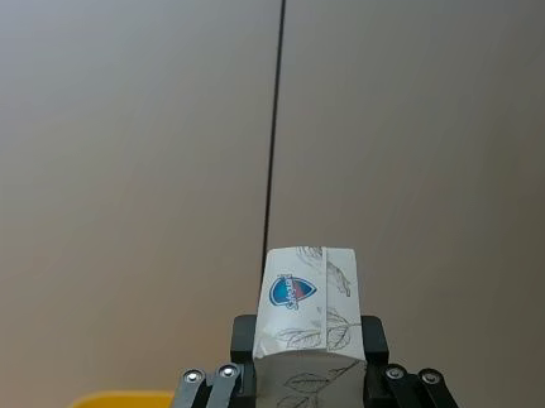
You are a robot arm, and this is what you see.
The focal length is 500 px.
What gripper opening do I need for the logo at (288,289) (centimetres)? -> Approx. 1.2 cm.
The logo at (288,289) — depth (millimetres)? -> Approx. 167 mm.
